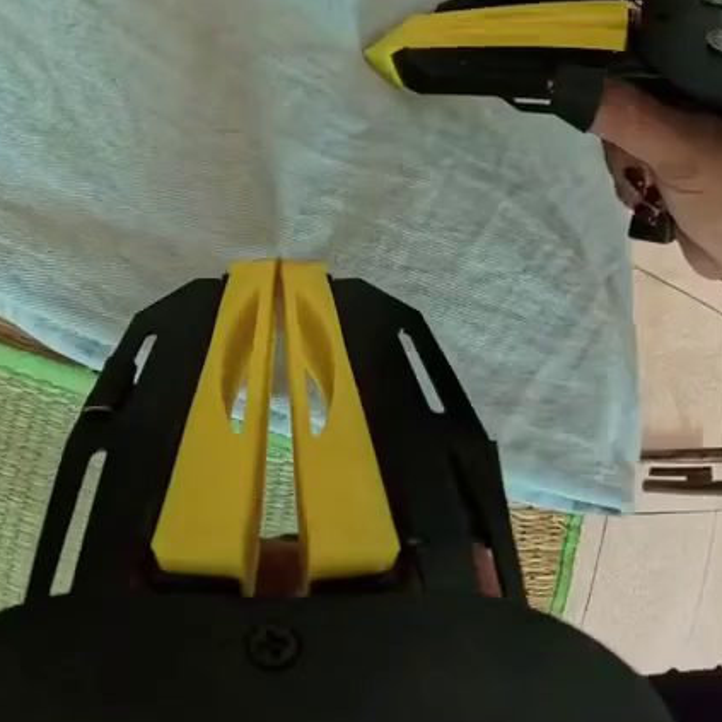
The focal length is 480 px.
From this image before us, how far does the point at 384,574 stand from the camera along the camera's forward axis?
0.069m

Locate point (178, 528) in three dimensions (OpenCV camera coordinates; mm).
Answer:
(-26, 26, 67)

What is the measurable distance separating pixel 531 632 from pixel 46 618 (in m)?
0.062

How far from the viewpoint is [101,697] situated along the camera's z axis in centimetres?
4.4

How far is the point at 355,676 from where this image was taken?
52 millimetres

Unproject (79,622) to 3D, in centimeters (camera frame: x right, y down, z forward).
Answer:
(-3.3, 3.4, 4.9)

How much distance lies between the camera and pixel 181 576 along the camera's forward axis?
0.064 meters

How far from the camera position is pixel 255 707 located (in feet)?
0.155

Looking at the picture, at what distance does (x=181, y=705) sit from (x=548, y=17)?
20.6 centimetres

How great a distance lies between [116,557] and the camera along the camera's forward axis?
62mm

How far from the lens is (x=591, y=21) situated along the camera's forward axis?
0.133 meters

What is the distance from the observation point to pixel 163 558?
6.4cm

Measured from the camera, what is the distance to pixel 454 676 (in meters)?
0.053

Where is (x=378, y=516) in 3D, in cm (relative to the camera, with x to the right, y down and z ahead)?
(0.3, 2.4, 7.4)

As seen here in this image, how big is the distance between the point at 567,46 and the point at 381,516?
162 millimetres

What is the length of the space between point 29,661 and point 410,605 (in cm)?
4.8
